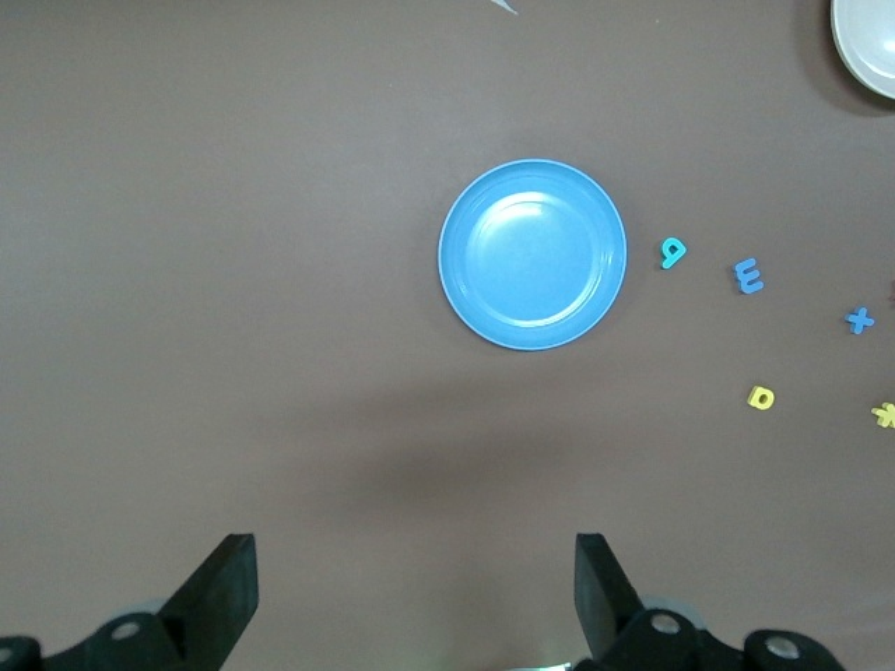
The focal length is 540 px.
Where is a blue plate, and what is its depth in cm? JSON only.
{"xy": [533, 248], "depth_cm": 57.9}
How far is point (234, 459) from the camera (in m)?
0.615
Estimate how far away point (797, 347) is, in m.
0.610
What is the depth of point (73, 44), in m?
0.544
